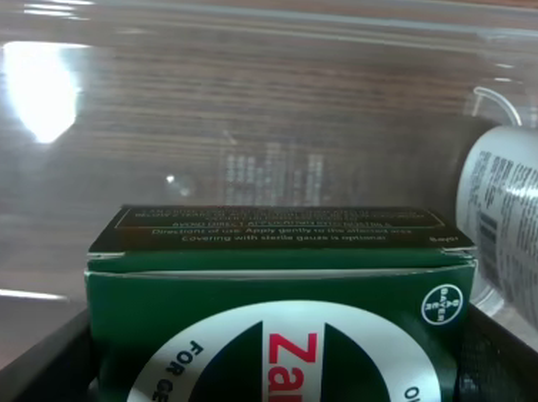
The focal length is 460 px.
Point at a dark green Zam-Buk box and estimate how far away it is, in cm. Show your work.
Pixel: (271, 304)
Edge pixels: (90, 304), (465, 304)
Apparent size = 465 − 90 = 375 px
Actual size ≈ 6.0 cm
Depth = focal length × actual size / apparent size = 460 × 6.0 / 375 = 7.4 cm
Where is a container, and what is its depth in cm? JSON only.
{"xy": [59, 97], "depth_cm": 19.1}
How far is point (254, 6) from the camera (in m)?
0.185
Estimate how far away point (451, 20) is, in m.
0.185
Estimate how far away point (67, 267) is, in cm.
20.3
